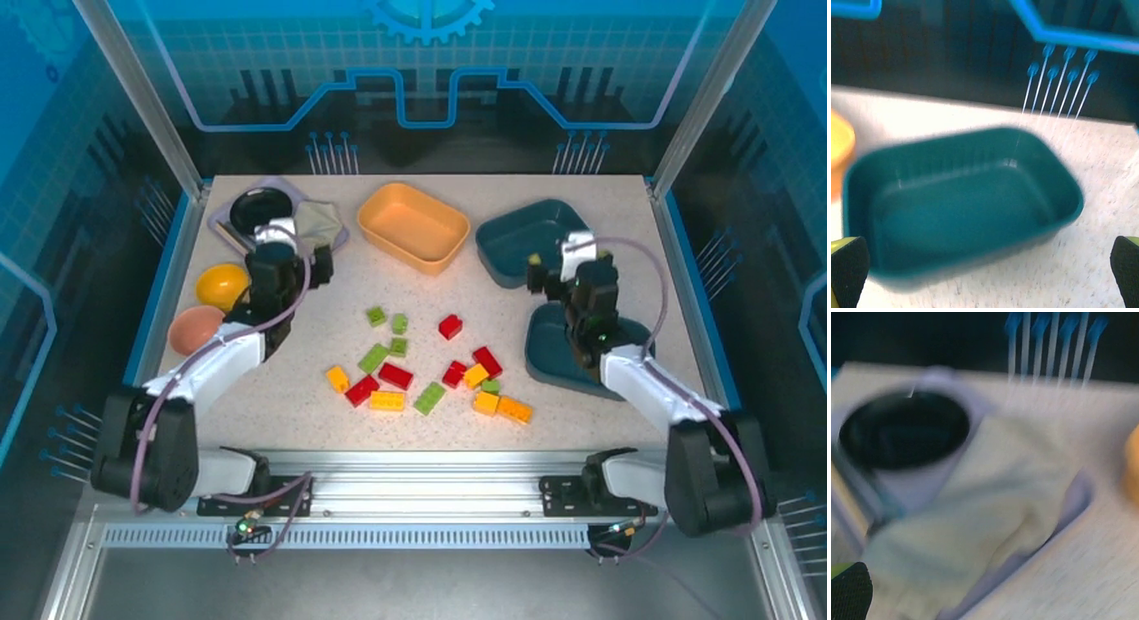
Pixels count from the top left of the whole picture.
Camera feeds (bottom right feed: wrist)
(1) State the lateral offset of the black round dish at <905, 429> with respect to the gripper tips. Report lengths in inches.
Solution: Maybe 5.5 inches left.
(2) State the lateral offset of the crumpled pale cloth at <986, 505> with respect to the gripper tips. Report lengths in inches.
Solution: Maybe 1.2 inches left.
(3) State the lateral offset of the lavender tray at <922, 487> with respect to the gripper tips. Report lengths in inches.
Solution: Maybe 4.2 inches left.
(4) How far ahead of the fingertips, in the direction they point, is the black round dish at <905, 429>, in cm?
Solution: Something like 28.3 centimetres.
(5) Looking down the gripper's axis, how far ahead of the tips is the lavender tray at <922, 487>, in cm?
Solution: About 21.7 centimetres.
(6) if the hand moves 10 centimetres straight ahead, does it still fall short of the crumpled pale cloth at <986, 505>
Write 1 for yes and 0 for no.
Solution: 1
